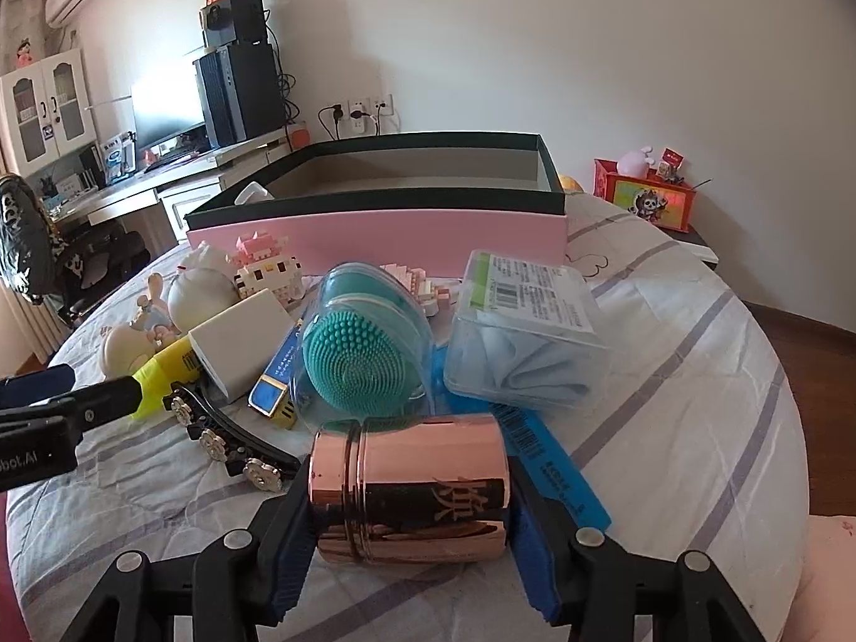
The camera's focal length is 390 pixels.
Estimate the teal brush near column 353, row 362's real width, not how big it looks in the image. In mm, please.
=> Roughly 40mm.
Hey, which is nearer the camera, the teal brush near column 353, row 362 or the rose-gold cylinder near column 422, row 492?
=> The rose-gold cylinder.
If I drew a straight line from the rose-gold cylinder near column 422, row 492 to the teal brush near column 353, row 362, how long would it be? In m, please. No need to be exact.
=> Roughly 0.05m.
